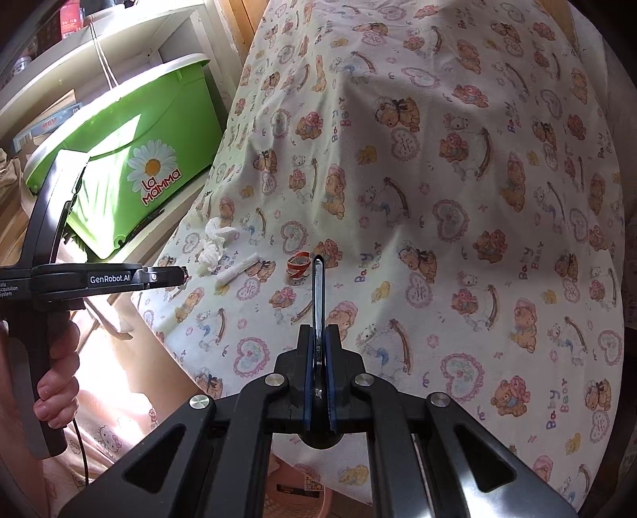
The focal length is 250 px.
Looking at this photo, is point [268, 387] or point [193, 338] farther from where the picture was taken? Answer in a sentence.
That would be point [193, 338].
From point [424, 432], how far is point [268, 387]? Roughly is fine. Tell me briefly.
Looks like 5 cm.
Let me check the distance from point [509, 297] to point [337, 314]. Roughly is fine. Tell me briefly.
Roughly 15 cm.
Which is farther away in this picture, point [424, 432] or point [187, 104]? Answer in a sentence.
That would be point [187, 104].
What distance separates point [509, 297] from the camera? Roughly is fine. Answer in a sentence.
I'd estimate 16 cm.
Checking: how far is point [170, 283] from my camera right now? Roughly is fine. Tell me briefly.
Around 19 cm.
